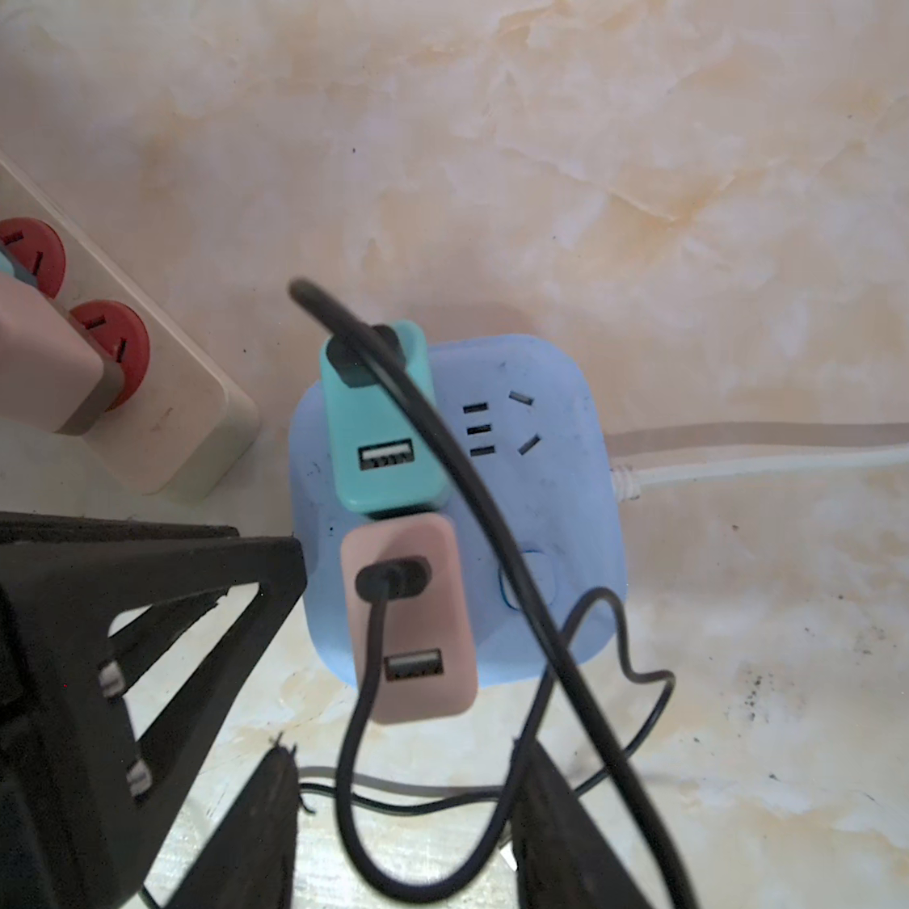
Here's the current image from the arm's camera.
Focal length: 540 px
(1) Quick one: depth of the blue power strip at (511,392)? Reply in plain English.
Solution: It's roughly 16.8 cm from the lens.
(2) What is the distance that the fingertips are from the teal adapter at (387,469)? Reply in plain English.
Solution: About 5.7 cm straight-line.
(3) What planar nudge makes the fingers point straight at the blue power strip at (511,392)? Reply in plain English.
Solution: Needs 3.2 cm to the right and 3.2 cm up to point at the blue power strip at (511,392).
